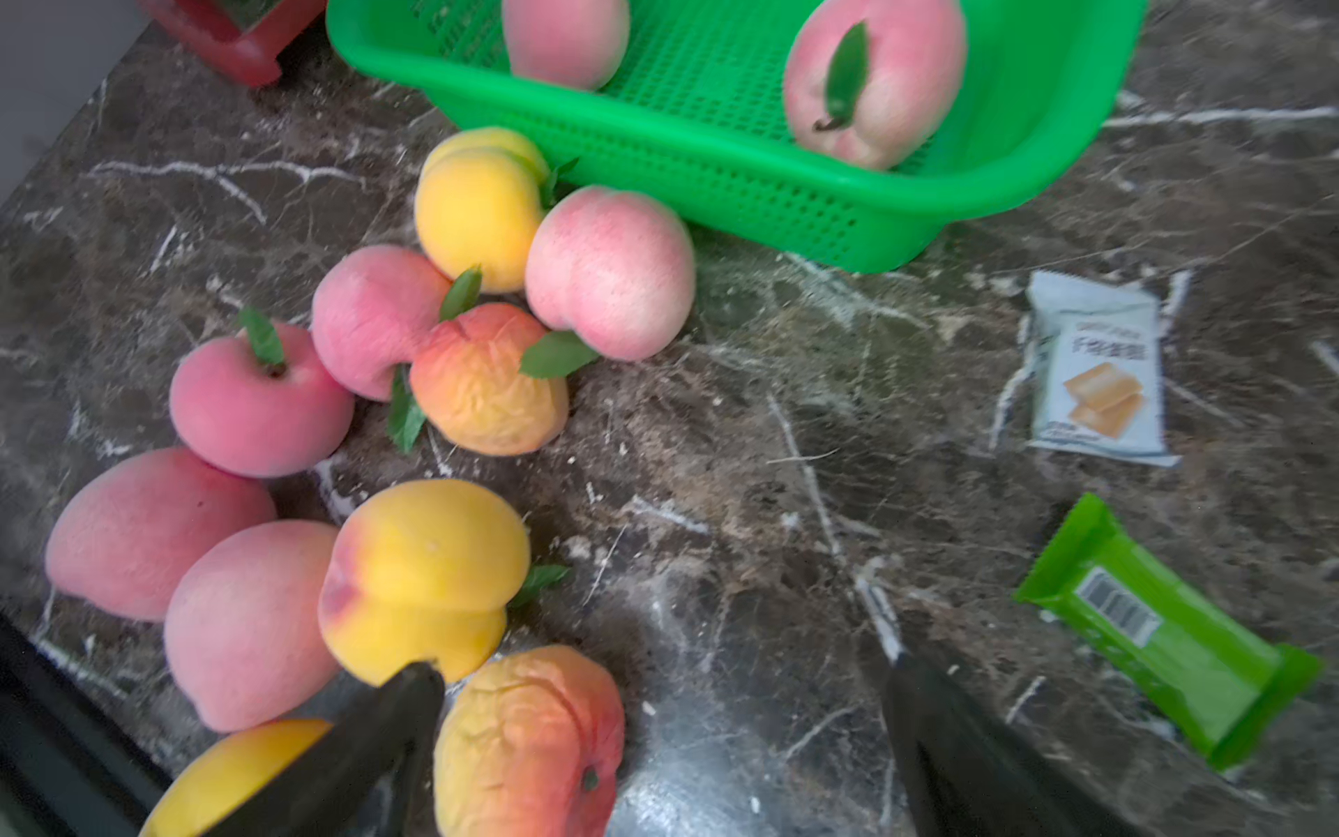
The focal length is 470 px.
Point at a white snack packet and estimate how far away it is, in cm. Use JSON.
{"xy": [1095, 323], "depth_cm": 21.6}
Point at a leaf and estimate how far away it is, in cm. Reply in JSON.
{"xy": [560, 353], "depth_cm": 22.1}
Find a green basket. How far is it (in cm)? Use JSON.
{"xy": [681, 134], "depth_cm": 18.3}
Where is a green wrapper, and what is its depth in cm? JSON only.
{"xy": [1206, 669], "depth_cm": 17.3}
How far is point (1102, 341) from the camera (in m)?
0.214
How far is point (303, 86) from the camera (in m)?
0.399
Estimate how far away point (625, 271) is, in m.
0.201
